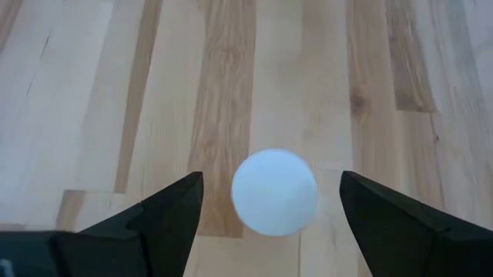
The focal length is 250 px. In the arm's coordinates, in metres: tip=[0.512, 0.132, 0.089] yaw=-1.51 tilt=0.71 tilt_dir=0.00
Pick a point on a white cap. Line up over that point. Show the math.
White cap: pixel (276, 190)
Where the gripper would land: (269, 191)
Offset right in the picture: about 0.004 m
Offset up in the picture: about 0.001 m
Picture right, in the arm's axes = (cos(yaw), sin(yaw)) = (cos(-1.51), sin(-1.51)) = (0.061, -0.998)
Picture up, in the arm's axes = (-sin(yaw), cos(yaw)) = (0.998, 0.061)
Move = offset right * picture right + offset up * picture up = 0.004 * (0.061, -0.998) + 0.001 * (0.998, 0.061) = (0.001, -0.004) m
New position = tip + move = (0.512, 0.132) + (0.001, -0.004) = (0.513, 0.128) m
Distance to move = sqrt(0.001^2 + (-0.004)^2) = 0.004 m
Lined up to begin with (within 0.02 m)? 0.004 < 0.02, so yes
